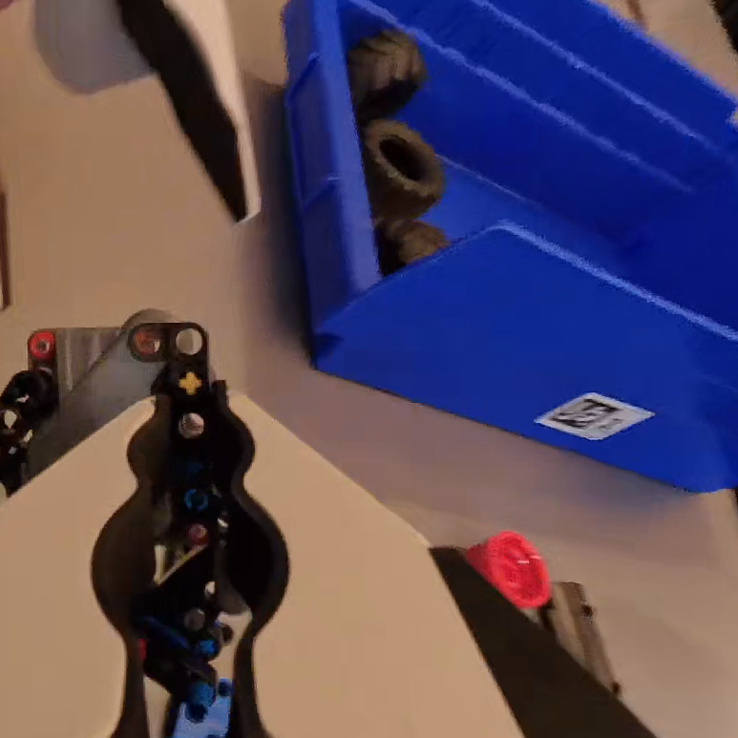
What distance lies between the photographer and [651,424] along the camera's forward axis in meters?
0.39

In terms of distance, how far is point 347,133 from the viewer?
338 millimetres

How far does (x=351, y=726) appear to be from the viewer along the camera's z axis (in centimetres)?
7.0

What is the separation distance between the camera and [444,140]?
0.48 metres

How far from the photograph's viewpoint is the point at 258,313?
32.4cm

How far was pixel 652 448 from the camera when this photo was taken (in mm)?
415

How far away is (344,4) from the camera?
40.5cm

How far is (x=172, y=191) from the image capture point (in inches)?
13.02
